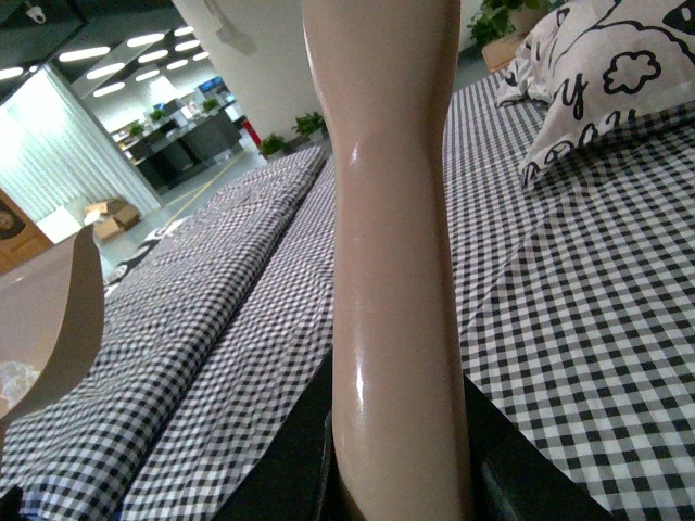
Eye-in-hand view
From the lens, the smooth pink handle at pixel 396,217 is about 0.080 metres away.
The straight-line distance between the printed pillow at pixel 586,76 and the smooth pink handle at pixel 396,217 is 0.784 metres.
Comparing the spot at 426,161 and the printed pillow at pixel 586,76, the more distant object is the printed pillow at pixel 586,76.
